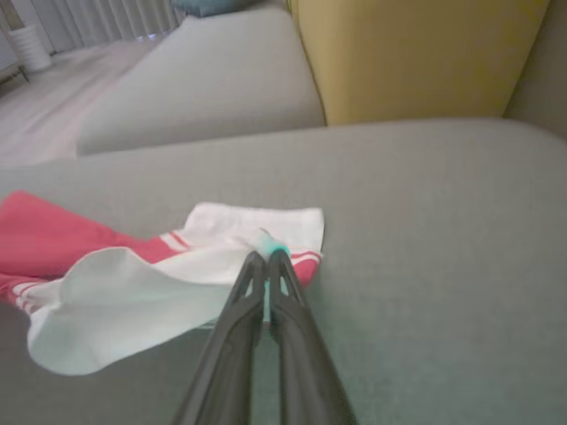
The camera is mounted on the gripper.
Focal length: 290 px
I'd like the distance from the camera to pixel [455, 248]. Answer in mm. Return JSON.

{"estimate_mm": 248}

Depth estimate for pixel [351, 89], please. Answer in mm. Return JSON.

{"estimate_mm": 532}

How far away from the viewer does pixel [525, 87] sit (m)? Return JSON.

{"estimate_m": 0.518}

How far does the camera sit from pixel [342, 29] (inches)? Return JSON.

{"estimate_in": 19.2}

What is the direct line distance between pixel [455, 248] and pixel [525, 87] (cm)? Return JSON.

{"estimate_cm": 44.8}

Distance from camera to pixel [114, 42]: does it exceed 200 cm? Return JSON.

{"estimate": true}

